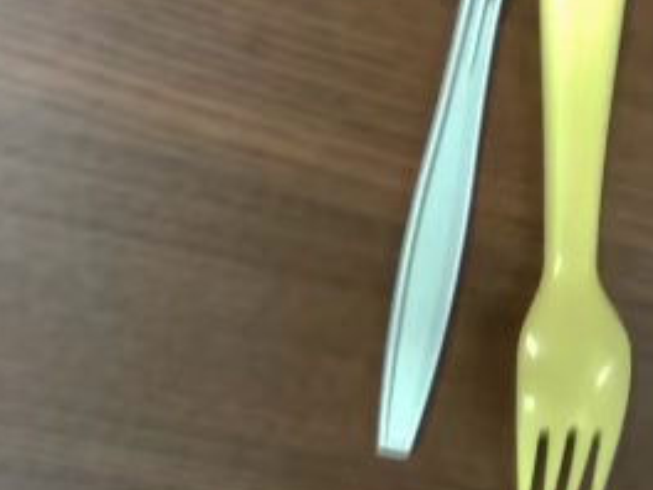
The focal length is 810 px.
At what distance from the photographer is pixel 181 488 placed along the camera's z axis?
0.178 meters

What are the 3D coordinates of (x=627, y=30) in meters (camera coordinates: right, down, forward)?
(0.070, -0.050, 0.182)

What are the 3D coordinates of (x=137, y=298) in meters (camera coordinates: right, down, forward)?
(-0.040, 0.012, 0.179)

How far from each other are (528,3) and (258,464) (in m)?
0.120

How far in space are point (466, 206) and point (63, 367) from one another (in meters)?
0.094

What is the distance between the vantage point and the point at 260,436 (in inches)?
7.03

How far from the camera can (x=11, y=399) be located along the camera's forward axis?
0.178 m

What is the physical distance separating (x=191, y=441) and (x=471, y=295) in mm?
70

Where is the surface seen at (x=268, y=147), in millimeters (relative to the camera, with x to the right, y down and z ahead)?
(-12, -21, 180)

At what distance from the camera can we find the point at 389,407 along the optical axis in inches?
6.97

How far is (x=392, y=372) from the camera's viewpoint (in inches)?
6.93

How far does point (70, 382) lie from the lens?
0.585 ft

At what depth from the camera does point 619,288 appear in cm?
18.0

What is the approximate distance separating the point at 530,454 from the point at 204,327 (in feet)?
0.255

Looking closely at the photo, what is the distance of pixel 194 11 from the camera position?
0.181 metres

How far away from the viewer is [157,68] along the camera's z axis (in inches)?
7.10

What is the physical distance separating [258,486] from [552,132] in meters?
0.102

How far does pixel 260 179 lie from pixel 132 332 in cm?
4.3
